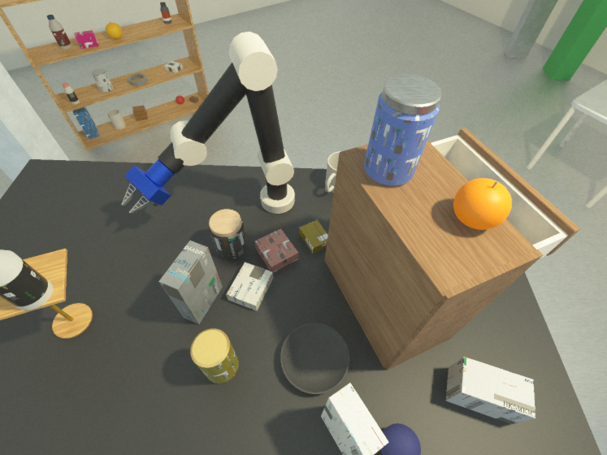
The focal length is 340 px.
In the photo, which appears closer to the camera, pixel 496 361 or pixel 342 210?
pixel 342 210

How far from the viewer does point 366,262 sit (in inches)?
23.24

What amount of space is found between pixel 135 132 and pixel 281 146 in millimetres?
1844

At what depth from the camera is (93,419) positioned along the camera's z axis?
613 millimetres

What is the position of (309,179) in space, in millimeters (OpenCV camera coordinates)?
(16, -139, 987)

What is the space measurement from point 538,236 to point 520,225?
0.109 feet

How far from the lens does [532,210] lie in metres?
0.53

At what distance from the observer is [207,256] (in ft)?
2.15

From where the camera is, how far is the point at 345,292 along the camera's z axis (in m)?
0.75

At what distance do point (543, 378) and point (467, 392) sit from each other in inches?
8.49

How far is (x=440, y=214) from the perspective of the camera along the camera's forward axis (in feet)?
1.59

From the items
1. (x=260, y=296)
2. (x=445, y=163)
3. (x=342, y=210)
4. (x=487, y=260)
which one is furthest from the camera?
(x=260, y=296)

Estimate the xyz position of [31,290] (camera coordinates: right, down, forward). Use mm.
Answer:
(-428, 99, 535)

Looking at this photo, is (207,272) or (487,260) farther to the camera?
(207,272)

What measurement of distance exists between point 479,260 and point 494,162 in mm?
230

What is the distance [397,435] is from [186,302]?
43.3cm

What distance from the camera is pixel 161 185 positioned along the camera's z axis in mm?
770

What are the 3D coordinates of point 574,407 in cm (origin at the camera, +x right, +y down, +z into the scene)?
(51.8, 34.4, 64.0)

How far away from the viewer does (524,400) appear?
0.57 metres

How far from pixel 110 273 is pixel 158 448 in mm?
395

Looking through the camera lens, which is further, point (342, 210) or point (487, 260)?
point (342, 210)

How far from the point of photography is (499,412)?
594 mm

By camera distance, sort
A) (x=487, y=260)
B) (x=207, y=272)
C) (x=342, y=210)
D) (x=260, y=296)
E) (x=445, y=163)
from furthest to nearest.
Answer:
(x=260, y=296)
(x=207, y=272)
(x=342, y=210)
(x=445, y=163)
(x=487, y=260)
